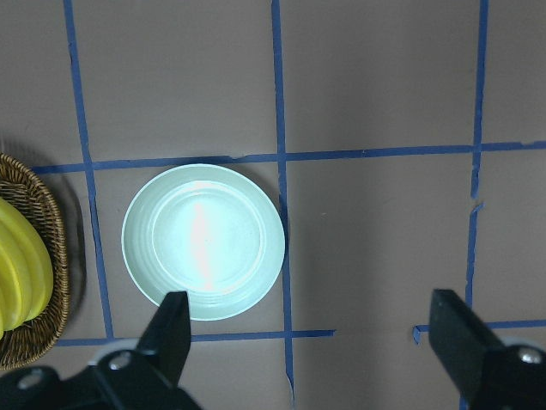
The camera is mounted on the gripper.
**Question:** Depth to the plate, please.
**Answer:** 0.51 metres or so.

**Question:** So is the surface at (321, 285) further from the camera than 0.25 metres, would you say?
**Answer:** Yes.

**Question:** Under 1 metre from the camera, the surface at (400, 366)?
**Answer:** Yes.

